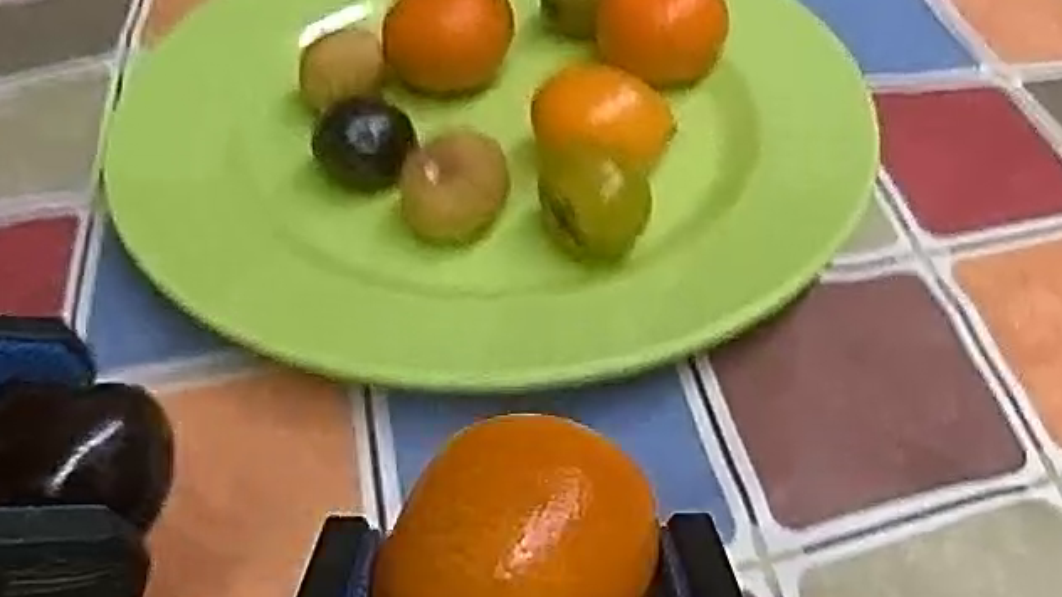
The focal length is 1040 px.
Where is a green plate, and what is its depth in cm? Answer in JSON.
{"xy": [226, 209], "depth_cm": 27.1}
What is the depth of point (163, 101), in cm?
30.1
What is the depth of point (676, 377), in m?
0.243
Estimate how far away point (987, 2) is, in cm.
37.7
